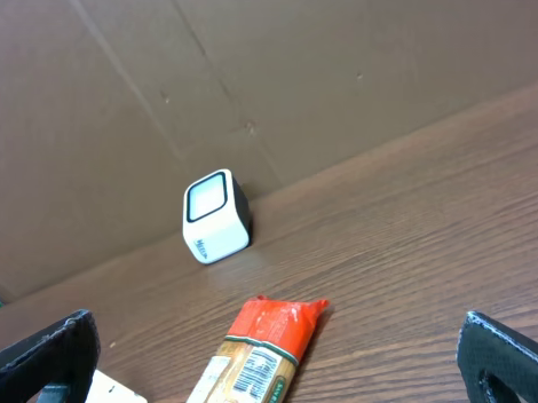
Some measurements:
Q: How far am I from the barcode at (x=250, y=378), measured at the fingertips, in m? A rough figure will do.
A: 0.22 m
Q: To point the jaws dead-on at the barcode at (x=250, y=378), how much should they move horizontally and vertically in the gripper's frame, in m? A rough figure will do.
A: left 0.02 m, then down 0.18 m
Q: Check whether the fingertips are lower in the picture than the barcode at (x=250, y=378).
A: no
